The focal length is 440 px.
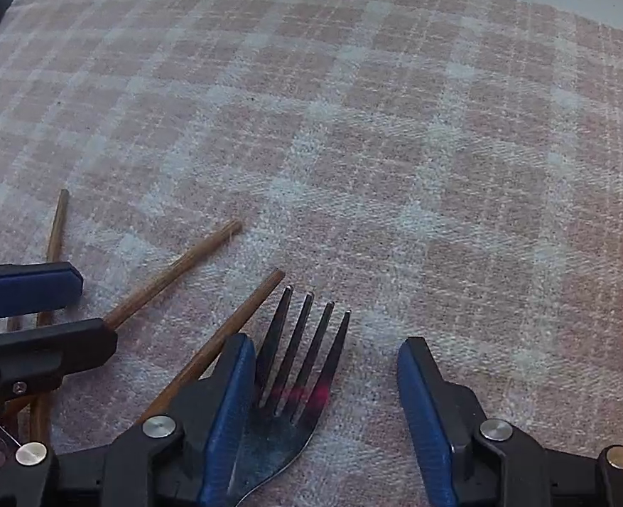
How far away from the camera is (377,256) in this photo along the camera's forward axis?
0.141 m

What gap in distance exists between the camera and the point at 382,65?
17.5 cm

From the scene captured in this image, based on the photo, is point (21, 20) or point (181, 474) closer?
point (181, 474)

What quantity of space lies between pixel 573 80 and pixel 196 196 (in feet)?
0.561

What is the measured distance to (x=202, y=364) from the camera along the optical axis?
134 mm

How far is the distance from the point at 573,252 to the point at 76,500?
0.157 metres

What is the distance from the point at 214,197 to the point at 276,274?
4.1 cm

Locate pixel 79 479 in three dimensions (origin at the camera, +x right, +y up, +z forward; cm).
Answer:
(-4.5, -4.4, 6.8)

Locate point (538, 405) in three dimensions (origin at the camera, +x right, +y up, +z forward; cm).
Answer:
(6.8, -4.7, 11.4)

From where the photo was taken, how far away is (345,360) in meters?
0.129

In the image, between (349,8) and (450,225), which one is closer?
(450,225)

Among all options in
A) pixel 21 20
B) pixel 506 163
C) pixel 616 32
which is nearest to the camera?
pixel 506 163

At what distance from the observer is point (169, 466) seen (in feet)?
0.240

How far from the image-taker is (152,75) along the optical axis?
7.69 inches

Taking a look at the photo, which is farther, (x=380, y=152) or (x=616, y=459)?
(x=380, y=152)

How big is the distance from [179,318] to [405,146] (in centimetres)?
10.2

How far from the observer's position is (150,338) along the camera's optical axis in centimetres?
14.1

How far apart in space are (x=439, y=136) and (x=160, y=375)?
13.1cm

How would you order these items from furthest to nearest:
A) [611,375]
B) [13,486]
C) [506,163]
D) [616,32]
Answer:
[616,32] > [506,163] > [611,375] > [13,486]

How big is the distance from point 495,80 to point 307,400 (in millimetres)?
147

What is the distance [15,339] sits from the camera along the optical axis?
103mm

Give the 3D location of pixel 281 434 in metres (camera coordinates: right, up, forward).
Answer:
(-0.009, -0.054, 0.122)

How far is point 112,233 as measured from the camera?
0.160m
